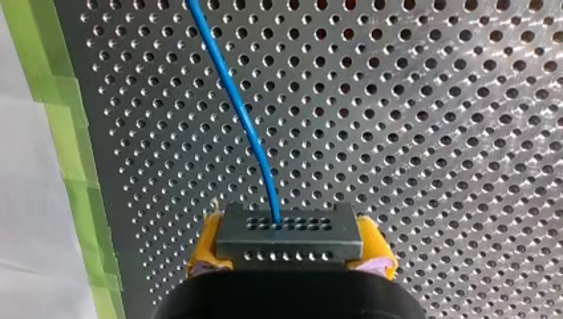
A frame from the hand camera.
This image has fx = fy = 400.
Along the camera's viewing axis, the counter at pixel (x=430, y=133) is 31.8 cm out.
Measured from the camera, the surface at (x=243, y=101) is 33.5 cm away.
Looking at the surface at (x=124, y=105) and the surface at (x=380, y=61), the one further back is the surface at (x=124, y=105).
